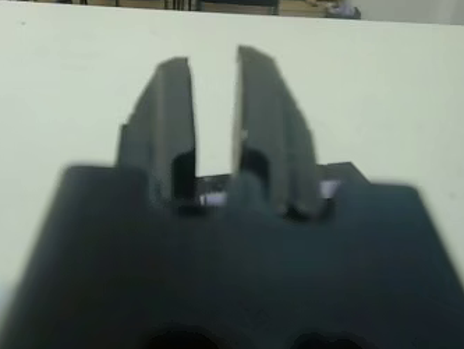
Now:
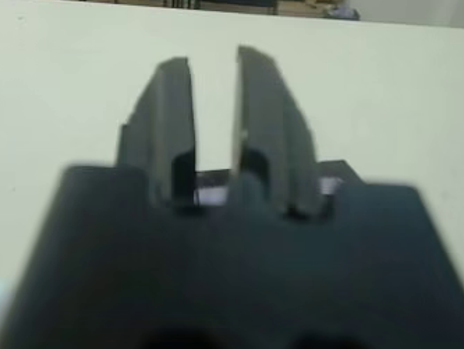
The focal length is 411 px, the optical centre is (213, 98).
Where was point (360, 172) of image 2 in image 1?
[365, 173]
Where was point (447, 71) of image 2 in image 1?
[451, 69]
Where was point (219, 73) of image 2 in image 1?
[222, 75]
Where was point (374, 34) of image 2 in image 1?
[376, 32]
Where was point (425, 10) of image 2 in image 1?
[427, 6]
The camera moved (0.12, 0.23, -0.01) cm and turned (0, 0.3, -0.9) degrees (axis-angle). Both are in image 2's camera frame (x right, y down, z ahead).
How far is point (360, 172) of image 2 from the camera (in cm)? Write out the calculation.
In image 1: (365, 173)
Lens distortion: small
Corrected for the turn = (365, 173) rotated by (0, -0.3, 0.9) degrees = (361, 175)
Shift in y = 175 - 172 = 3 px, too small to triangulate
Depth by eye ≈ 29.0 cm
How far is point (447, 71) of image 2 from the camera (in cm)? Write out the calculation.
In image 1: (451, 69)
Lens distortion: small
Corrected for the turn = (451, 69) rotated by (0, -0.3, 0.9) degrees = (449, 73)
Shift in x = 449 - 447 = 2 px, too small to triangulate
Depth by eye ≈ 48.9 cm
